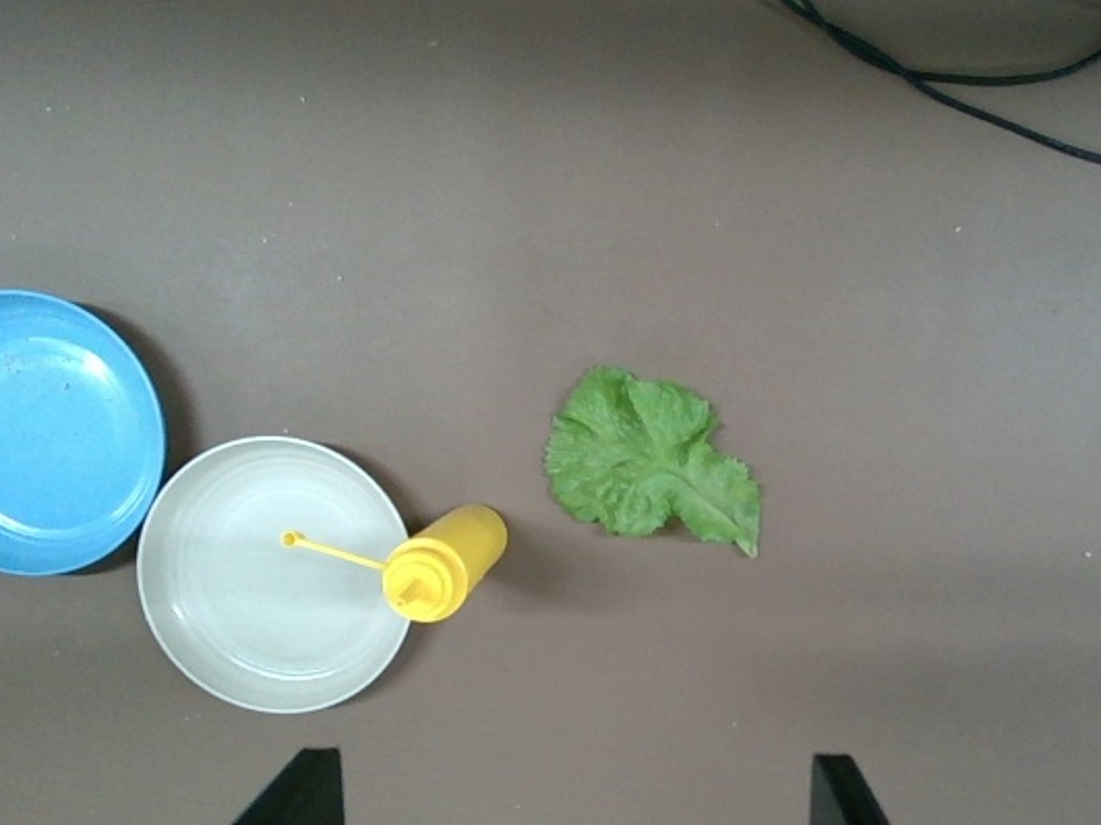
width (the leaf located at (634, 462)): 140 mm.
